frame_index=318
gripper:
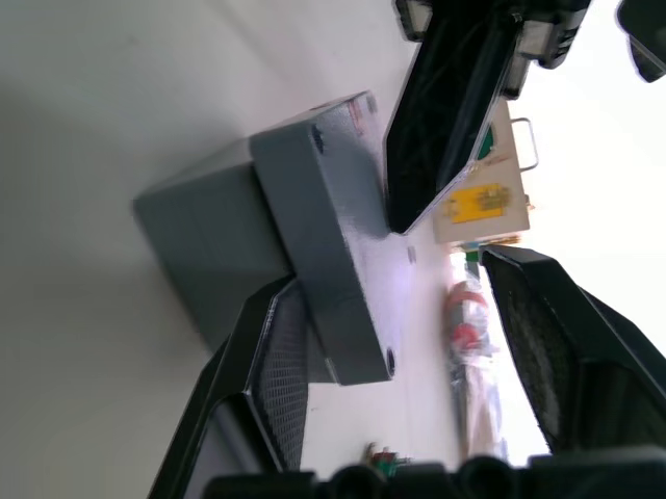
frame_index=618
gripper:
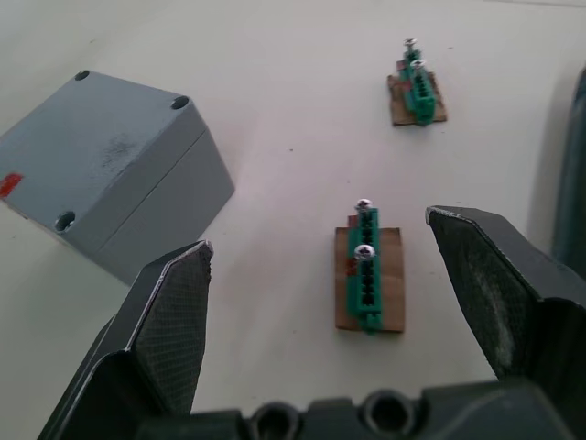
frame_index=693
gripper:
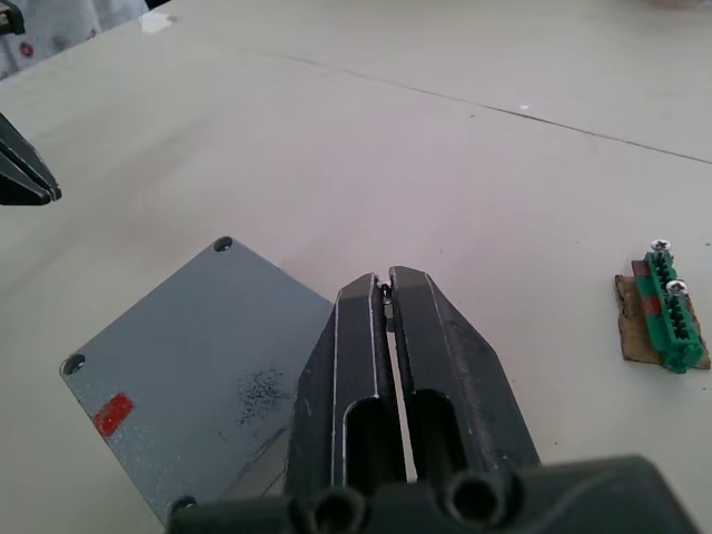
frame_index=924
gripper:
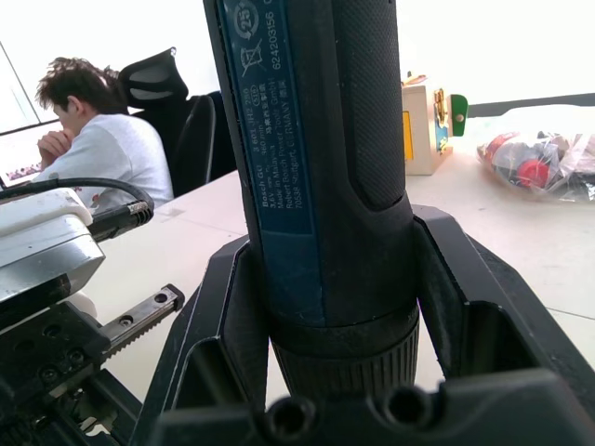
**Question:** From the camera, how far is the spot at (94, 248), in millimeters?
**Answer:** 126 millimetres

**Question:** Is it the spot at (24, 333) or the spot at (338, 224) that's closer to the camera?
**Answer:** The spot at (338, 224)

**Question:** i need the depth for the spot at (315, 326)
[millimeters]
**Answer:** 76 millimetres

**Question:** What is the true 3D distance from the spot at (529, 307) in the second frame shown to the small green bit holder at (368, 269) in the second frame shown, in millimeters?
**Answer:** 63 millimetres

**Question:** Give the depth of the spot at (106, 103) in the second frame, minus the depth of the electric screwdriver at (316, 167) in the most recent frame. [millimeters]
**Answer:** 74 millimetres

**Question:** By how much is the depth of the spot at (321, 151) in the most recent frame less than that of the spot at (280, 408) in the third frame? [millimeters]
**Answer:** 47 millimetres

